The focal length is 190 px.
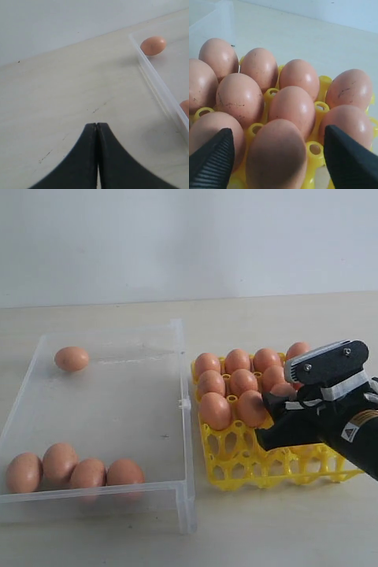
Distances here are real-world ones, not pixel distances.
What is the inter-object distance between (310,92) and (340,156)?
94 millimetres

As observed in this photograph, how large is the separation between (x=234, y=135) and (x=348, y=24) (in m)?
0.392

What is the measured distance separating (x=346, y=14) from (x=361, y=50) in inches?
3.84

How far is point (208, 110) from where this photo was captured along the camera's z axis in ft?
0.537

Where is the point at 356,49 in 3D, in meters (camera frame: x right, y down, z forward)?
(0.138, -0.086, 0.374)

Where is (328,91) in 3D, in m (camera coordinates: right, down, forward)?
(0.046, -0.003, 0.200)

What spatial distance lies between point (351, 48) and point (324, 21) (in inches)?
4.16

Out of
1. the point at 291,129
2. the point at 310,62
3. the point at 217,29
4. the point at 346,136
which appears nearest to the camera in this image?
the point at 346,136

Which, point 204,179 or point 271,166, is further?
point 271,166

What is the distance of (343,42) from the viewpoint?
384mm

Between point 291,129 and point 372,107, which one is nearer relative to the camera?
point 291,129

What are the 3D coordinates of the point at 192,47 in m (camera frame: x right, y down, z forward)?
(-0.099, -0.051, 0.208)

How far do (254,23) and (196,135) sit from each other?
0.318 meters

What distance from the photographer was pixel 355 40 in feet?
1.302

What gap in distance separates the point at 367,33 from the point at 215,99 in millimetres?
372

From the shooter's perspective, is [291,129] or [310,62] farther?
[310,62]

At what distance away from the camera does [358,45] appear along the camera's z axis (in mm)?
383

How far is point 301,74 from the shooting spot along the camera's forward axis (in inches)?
7.15

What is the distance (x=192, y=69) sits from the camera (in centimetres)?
16.4

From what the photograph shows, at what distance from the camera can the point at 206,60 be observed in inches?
7.49

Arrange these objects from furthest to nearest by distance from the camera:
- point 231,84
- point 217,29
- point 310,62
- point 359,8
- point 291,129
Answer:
point 359,8
point 310,62
point 217,29
point 231,84
point 291,129

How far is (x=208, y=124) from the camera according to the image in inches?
4.99

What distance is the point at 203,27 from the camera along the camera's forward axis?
22.0 centimetres
